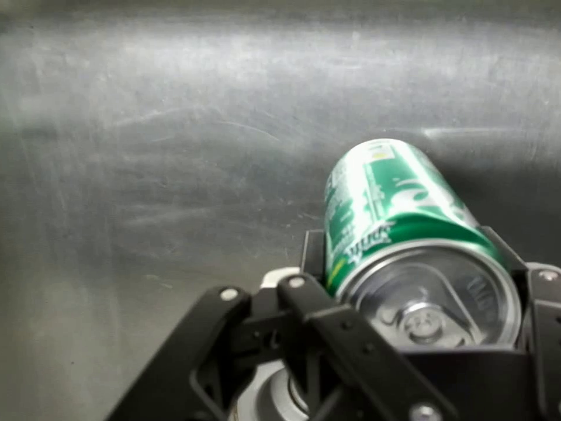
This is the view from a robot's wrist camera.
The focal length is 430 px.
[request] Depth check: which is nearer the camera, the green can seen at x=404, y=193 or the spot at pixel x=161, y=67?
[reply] green can seen at x=404, y=193
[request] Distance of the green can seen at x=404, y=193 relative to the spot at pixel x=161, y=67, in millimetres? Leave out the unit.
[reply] 145
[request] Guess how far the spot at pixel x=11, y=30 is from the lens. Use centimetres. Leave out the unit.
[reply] 22.2
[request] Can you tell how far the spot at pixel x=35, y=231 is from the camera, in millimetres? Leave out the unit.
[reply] 253
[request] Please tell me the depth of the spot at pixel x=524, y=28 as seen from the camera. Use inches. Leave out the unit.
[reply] 7.0
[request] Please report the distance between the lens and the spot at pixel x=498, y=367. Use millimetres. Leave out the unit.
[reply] 89
